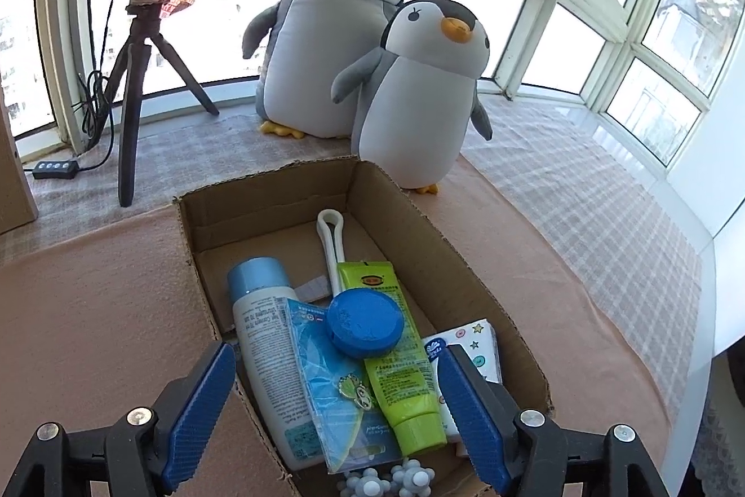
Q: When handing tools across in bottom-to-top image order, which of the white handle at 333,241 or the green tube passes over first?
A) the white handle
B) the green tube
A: B
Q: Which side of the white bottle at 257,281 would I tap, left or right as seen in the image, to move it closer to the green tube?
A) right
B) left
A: B
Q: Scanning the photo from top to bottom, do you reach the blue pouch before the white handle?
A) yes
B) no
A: B
